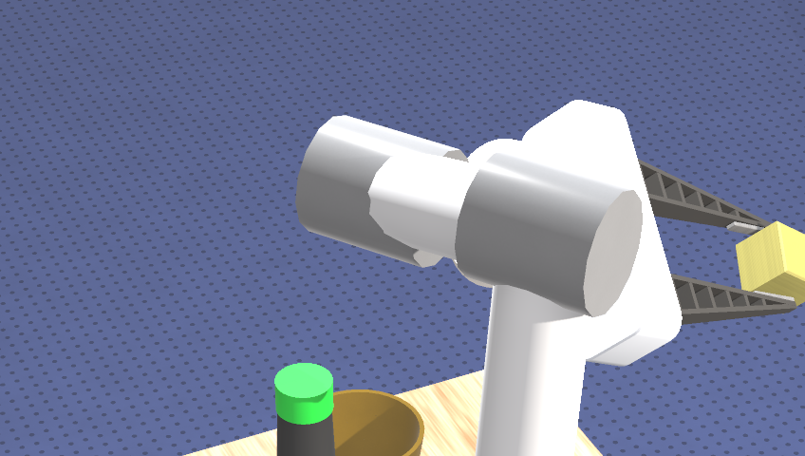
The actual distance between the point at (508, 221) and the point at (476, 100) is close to 2.54 m.
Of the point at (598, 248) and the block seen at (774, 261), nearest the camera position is the point at (598, 248).
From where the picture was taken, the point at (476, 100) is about 3.66 m away.
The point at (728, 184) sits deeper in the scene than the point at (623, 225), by 2.35 m.
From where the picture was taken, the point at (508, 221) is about 1.13 m away.
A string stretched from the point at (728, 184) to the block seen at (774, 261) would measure 2.08 m.
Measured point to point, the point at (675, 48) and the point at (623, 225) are 2.66 m apart.
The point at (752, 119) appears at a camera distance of 3.62 m.
